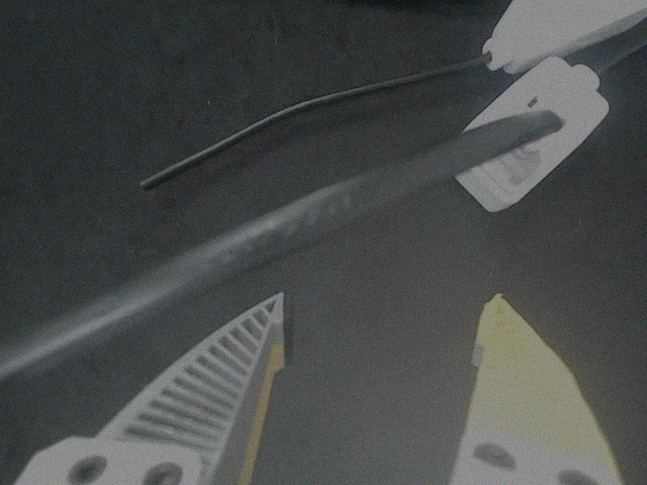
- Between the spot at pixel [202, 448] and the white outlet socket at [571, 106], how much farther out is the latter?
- 7 cm
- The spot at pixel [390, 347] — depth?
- 16 cm
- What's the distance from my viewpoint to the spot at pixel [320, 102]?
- 17 cm
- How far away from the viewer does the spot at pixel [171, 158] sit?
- 17 cm
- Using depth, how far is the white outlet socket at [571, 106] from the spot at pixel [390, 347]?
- 10 cm
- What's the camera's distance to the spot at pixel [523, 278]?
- 16 cm
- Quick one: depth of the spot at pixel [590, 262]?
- 16 cm
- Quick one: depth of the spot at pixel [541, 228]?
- 16 cm
